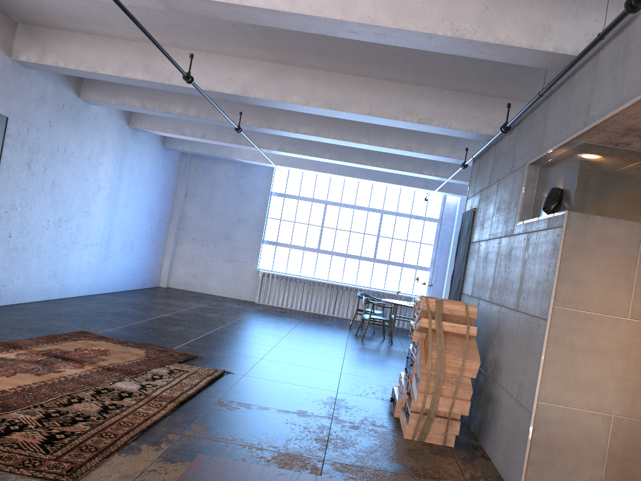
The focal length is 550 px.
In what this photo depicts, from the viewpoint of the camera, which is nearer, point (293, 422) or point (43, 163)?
point (293, 422)

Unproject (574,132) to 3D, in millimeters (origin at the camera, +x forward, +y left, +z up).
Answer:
(4133, -1721, 896)

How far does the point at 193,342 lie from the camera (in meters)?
7.87

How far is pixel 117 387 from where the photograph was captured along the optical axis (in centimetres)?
506

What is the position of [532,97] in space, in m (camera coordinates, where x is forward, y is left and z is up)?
(7.10, -2.41, 1.99)

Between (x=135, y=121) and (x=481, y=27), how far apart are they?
28.8 ft

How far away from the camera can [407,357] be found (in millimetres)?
5946

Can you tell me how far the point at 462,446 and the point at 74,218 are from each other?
797 cm

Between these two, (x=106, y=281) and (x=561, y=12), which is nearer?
(x=561, y=12)

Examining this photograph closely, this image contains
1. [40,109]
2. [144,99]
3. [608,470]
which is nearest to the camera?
[608,470]

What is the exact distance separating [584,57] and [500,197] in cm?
218

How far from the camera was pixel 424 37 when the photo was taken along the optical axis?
15.3 ft

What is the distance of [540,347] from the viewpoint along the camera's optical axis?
161 inches

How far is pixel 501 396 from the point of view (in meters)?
4.87

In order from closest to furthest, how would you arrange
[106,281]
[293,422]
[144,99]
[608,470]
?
[608,470]
[293,422]
[144,99]
[106,281]

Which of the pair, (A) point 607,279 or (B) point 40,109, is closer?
(A) point 607,279

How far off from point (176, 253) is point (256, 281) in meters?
2.28

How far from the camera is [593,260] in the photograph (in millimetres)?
4017

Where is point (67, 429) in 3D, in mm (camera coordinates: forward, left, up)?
(3899, 1942, -1247)

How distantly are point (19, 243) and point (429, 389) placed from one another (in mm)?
6863

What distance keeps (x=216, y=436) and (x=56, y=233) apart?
6626mm

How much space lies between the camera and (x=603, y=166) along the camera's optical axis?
4.22 m

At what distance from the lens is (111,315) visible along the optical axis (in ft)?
29.6
